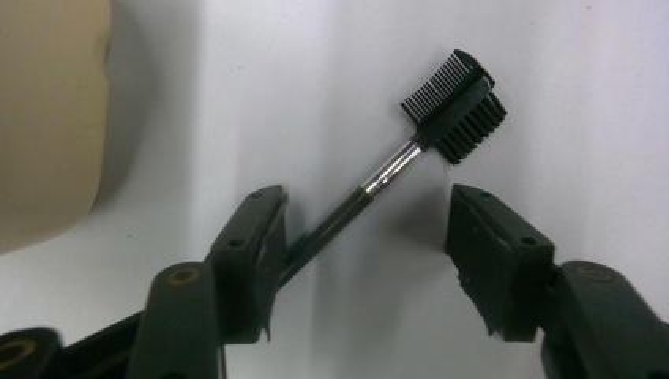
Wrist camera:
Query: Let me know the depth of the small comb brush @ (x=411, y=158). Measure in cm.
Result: 10.5 centimeters
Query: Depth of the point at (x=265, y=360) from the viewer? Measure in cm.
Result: 10.8 centimeters
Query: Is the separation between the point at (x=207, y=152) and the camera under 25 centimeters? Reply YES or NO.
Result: YES
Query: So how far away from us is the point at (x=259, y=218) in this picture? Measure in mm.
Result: 76 millimeters
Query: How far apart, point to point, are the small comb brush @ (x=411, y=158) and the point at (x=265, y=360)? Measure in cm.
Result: 7.8 centimeters
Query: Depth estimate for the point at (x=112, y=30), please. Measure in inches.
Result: 4.0 inches
